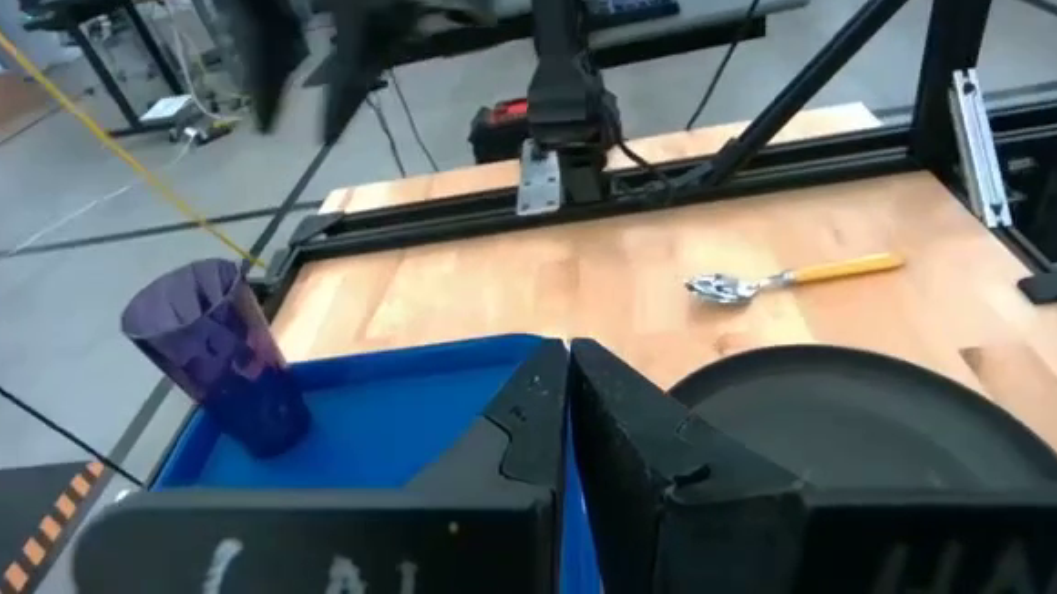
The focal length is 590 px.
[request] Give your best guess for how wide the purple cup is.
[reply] It measures about 7.7 centimetres.
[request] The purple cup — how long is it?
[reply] Looks like 17.4 centimetres.
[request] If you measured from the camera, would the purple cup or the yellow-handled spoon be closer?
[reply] It's the purple cup.
